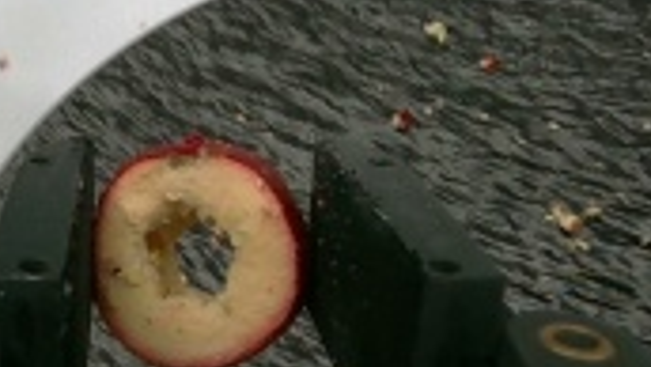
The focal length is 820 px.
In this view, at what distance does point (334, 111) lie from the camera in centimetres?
20.3

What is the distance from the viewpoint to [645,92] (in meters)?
0.19

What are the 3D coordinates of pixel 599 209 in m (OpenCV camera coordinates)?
(0.054, 0.005, 0.184)

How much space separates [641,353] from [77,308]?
0.163ft

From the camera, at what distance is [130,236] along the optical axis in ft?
0.33

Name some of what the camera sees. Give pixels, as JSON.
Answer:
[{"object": "cored red fruit slice", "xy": [198, 255]}]

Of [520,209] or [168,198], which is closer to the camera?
[168,198]

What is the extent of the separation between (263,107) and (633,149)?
0.263 feet

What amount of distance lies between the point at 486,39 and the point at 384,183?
0.12m

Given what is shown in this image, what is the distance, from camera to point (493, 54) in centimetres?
19.9

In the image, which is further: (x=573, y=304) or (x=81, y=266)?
(x=573, y=304)

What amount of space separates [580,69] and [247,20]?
0.08 metres

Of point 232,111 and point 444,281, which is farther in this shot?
point 232,111

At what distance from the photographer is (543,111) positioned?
0.19 meters

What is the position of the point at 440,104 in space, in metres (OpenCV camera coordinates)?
(0.025, -0.018, 0.199)

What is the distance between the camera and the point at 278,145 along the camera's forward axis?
0.666 feet

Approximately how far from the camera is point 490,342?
78 mm

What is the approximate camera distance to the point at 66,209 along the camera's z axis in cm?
8.4
